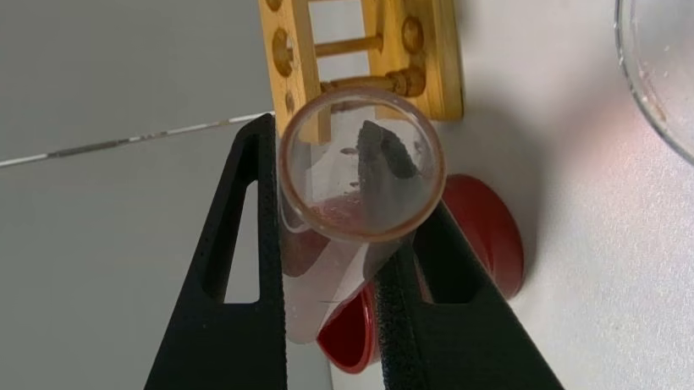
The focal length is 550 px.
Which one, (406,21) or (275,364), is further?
(406,21)

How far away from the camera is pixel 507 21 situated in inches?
9.71

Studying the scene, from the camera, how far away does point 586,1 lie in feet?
0.697

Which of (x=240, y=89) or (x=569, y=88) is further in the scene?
(x=240, y=89)

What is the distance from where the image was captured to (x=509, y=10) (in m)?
0.244

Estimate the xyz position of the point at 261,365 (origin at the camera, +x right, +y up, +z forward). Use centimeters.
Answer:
(-1.2, -2.2, 7.3)

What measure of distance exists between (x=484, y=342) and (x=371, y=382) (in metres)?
0.409

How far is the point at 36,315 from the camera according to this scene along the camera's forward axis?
1.315ft

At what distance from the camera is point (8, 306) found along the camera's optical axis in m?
0.389

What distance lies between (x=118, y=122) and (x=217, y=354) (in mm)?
376

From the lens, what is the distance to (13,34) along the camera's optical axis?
35.7cm

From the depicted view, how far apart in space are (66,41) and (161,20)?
7.4cm

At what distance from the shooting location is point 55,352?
413 mm

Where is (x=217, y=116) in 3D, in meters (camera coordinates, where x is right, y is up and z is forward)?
(-0.109, 0.066, 0.442)

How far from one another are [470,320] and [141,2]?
15.60 inches

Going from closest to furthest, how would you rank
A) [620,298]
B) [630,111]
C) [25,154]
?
[630,111] → [620,298] → [25,154]

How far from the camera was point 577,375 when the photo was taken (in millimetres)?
266

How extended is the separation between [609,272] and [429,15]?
138 mm

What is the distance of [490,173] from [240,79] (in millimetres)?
246

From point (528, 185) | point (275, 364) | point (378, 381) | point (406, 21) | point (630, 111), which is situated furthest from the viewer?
point (378, 381)

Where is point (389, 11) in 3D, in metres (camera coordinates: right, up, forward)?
(0.022, 0.099, 0.293)

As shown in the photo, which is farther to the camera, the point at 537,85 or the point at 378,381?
the point at 378,381

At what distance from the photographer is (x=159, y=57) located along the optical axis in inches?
16.16
